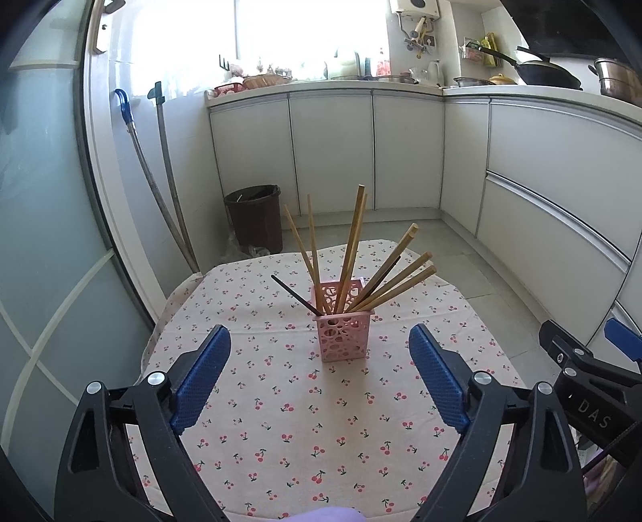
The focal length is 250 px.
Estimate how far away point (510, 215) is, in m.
0.726
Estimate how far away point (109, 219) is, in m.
0.314
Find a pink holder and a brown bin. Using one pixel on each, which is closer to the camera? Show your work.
Pink holder: at (344, 335), depth ≈ 31.7 cm
Brown bin: at (254, 217), depth ≈ 99.5 cm
Depths: 31.7 < 99.5
Closer to the camera: pink holder
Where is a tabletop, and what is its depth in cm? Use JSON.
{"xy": [280, 422], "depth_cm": 27.0}
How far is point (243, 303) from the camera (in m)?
0.473
